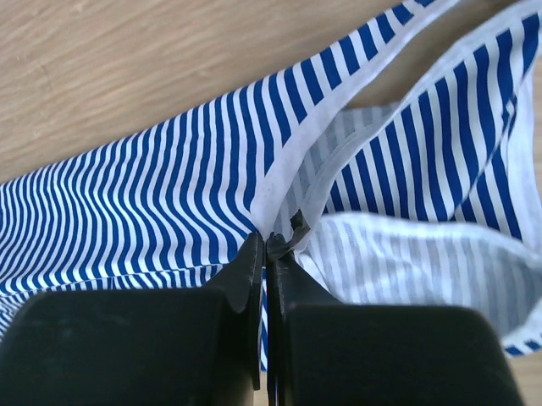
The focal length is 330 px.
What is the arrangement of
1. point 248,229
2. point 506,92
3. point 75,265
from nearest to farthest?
point 506,92, point 248,229, point 75,265

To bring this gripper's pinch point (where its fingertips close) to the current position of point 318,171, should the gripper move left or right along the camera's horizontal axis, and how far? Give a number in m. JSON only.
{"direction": "right", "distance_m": 0.029}

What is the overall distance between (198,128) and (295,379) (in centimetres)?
20.0

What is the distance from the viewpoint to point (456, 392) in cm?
2.9

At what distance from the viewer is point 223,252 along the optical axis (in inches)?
8.41

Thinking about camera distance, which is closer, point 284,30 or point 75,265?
point 284,30

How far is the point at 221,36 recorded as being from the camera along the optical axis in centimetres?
19.4

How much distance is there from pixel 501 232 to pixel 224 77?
17.7cm

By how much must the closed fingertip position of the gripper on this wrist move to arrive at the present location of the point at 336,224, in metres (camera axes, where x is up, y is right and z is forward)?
(0.005, 0.040, 0.042)

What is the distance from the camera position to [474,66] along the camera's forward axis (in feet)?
0.513

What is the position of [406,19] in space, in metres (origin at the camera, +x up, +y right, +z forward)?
(0.090, 0.066, 0.162)

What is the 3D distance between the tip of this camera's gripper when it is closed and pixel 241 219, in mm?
56

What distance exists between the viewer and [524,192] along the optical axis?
0.545ft

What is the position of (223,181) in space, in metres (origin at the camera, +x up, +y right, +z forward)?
(0.013, -0.030, 0.207)

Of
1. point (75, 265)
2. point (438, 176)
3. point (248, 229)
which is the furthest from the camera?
point (75, 265)

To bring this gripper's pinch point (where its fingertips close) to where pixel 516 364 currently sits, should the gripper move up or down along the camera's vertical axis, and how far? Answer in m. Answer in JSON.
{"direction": "down", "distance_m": 0.080}

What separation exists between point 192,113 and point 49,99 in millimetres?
121

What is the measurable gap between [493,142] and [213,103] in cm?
15.4

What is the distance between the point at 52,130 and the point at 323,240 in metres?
0.221

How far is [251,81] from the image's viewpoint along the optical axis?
7.74 inches

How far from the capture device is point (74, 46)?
22.5 cm

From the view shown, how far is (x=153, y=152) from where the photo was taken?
0.743 ft

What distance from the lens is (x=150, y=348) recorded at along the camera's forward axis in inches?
1.21

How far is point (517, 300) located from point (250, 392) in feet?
0.530

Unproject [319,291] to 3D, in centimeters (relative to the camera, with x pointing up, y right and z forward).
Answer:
(-2.3, 1.2, 8.4)

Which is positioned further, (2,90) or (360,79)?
(2,90)
